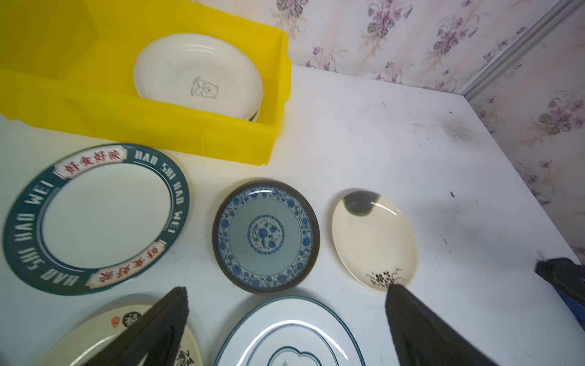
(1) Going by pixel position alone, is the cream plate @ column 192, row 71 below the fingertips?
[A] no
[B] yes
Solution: [A]
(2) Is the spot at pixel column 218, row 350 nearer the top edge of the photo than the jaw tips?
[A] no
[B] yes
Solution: [A]
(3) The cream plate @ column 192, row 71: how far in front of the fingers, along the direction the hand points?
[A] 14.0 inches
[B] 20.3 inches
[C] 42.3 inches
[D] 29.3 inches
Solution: [A]
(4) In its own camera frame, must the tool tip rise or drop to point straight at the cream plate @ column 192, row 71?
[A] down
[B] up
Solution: [B]
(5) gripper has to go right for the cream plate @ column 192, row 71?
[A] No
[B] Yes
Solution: [A]
